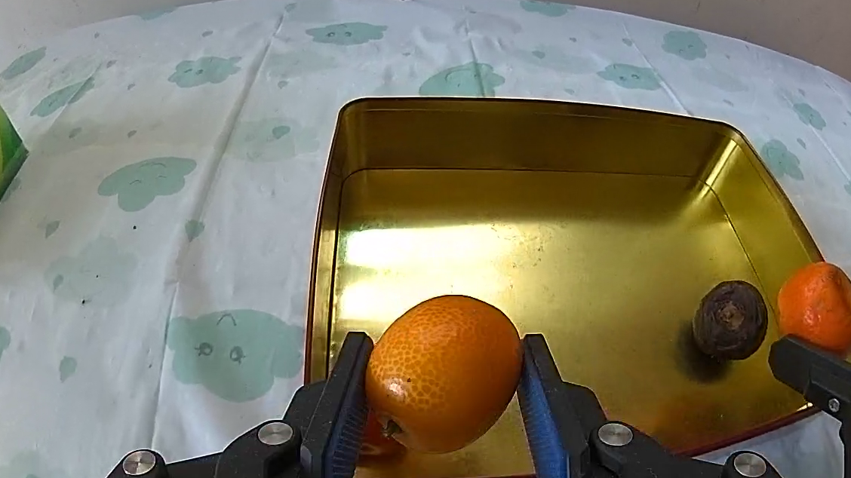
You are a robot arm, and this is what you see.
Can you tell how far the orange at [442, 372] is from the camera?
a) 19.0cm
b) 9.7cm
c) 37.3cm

b) 9.7cm

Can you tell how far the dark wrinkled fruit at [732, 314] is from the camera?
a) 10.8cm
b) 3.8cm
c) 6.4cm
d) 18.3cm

d) 18.3cm

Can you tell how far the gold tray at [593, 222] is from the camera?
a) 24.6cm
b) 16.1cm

a) 24.6cm

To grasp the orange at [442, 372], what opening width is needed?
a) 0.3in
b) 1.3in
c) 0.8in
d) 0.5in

b) 1.3in

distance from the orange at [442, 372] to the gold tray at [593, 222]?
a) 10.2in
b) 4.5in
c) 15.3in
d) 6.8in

d) 6.8in

